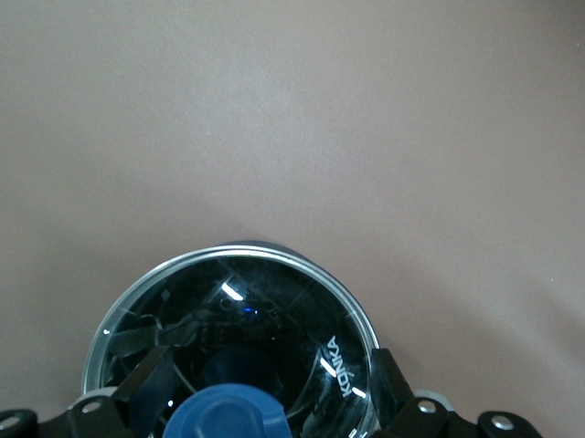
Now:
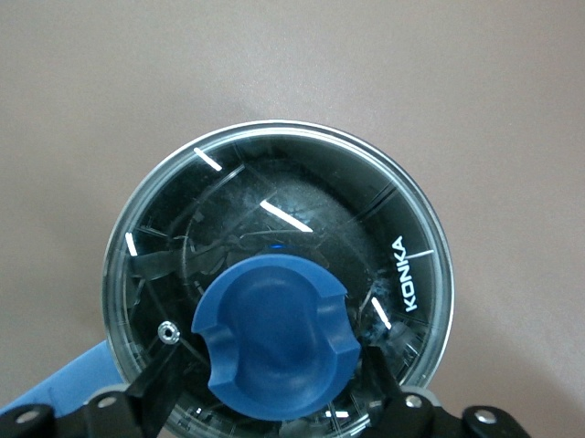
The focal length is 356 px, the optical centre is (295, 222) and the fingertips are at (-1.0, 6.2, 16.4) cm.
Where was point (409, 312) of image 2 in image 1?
[346, 397]
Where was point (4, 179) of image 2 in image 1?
out of view
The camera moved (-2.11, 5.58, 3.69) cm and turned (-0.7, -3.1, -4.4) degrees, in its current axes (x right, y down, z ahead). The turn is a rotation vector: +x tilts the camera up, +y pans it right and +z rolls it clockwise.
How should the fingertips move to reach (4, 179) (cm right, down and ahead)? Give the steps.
In image 1: out of view, so can't triangulate
Depth ≈ 25.3 cm
Right of the camera ≈ -21.0 cm
Down from the camera ≈ -3.2 cm
From the fingertips = (right, down, depth) − fingertips = (-21.0, -3.2, 25.3) − (-1.0, 6.2, 16.4) = (-20.0, -9.4, 8.9) cm
Between the fingers? no
